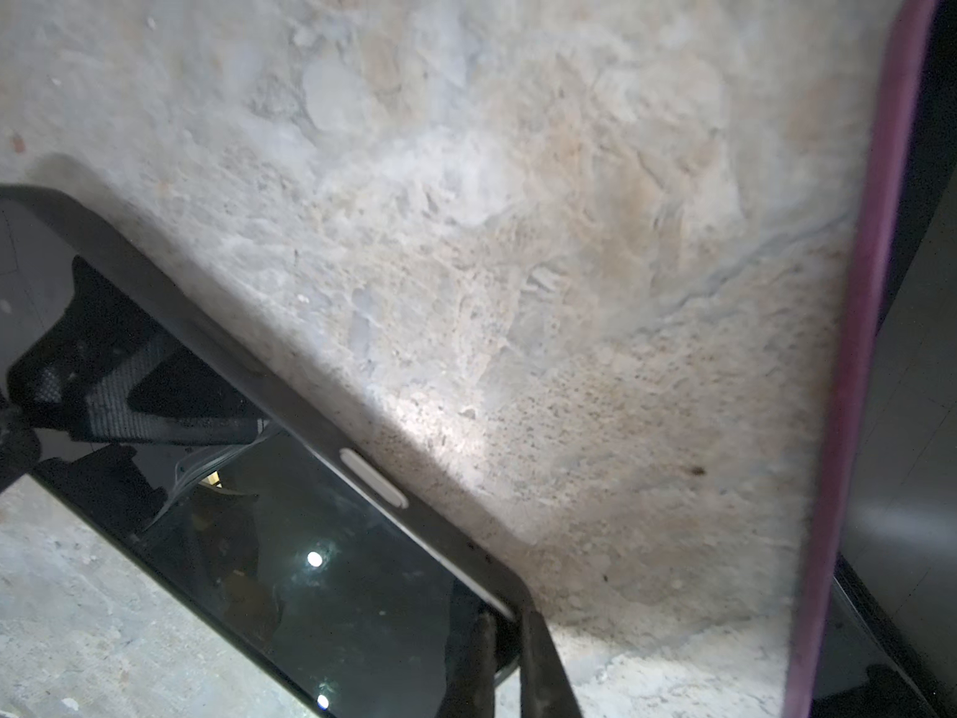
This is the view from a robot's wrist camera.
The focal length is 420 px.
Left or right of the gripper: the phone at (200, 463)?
left
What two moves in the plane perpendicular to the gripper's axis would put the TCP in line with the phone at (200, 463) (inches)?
2.7 left, 1.3 up
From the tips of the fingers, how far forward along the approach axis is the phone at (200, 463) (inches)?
0.8
